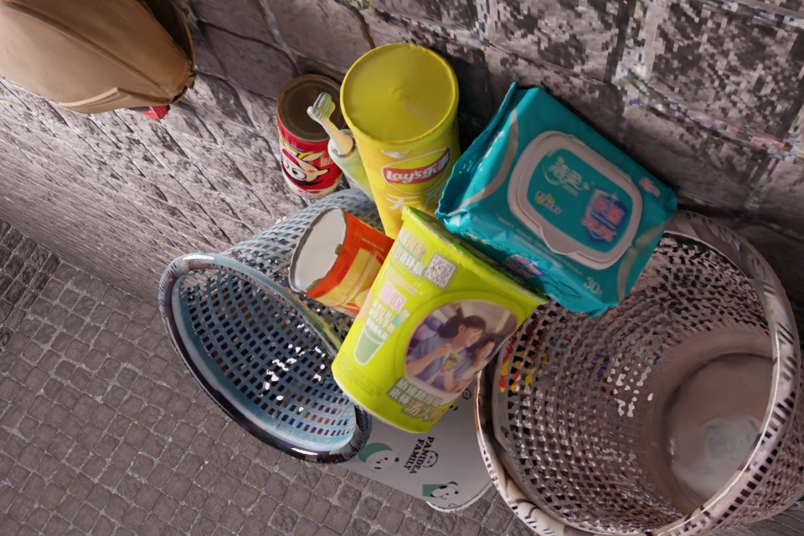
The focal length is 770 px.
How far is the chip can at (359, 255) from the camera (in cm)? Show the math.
Opposite edges: (294, 290), (531, 291)
Real size parallel to the image plane ≈ 18.7 cm
Size in the image = sqrt((531 - 294)^2 + (291 - 290)^2) = 237 px
Distance from the camera = focal length * real size / size in the image = 770 * 18.7 / 237 = 60.8 cm
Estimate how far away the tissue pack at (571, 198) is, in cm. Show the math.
Opposite edges: (470, 145), (646, 264)
Real size parallel to the image plane ≈ 12.9 cm
Size in the image = sqrt((646 - 470)^2 + (264 - 145)^2) = 212 px
Distance from the camera = focal length * real size / size in the image = 770 * 12.9 / 212 = 46.9 cm
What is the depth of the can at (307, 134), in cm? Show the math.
Opposite edges: (309, 74), (309, 199)
Real size parallel to the image plane ≈ 10.0 cm
Size in the image = 199 - 74 = 125 px
Distance from the camera = focal length * real size / size in the image = 770 * 10.0 / 125 = 61.6 cm
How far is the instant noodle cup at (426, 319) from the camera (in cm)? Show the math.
Opposite edges: (476, 254), (362, 408)
Real size parallel to the image plane ≈ 12.8 cm
Size in the image = sqrt((476 - 362)^2 + (408 - 254)^2) = 192 px
Distance from the camera = focal length * real size / size in the image = 770 * 12.8 / 192 = 51.3 cm
